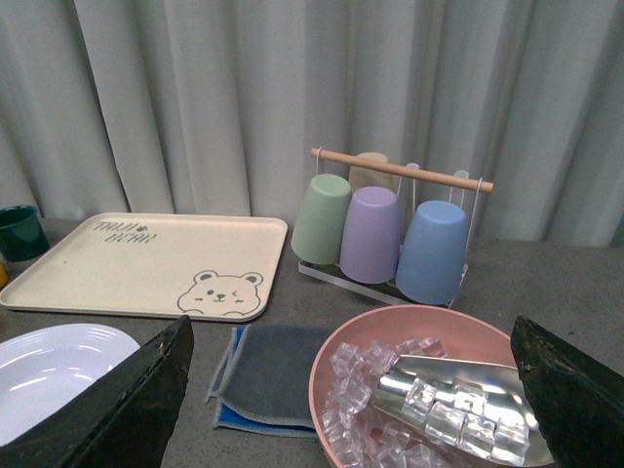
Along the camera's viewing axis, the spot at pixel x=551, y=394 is 84 mm out.
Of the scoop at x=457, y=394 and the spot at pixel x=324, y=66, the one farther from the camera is the spot at pixel x=324, y=66.
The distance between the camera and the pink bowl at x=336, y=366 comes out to 351 mm.
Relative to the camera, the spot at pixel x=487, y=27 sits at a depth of 537 mm.
